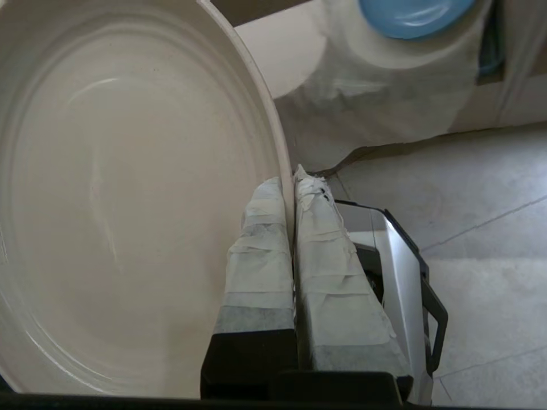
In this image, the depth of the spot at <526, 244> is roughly 96.0 cm.
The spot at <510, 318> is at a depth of 96.8 cm.
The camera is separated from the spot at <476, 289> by 100.4 cm.
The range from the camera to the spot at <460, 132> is 103.5 cm.
